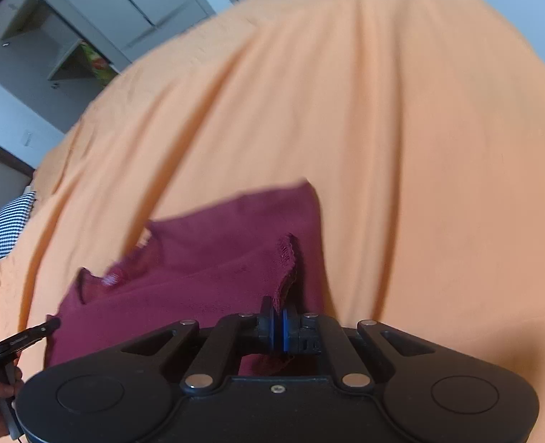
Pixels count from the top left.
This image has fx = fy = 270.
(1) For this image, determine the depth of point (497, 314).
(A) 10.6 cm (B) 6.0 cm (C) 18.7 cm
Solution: A
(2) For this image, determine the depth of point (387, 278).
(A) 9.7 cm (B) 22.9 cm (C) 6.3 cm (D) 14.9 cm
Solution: D
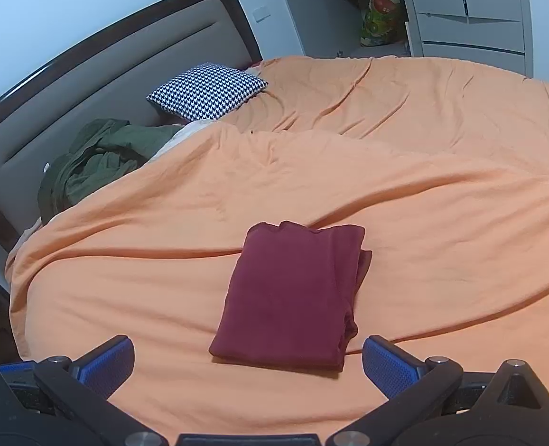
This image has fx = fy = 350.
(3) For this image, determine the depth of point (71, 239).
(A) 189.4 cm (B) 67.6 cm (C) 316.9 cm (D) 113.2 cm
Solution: B
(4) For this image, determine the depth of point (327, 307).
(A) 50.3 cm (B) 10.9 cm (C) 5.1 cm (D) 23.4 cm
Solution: A
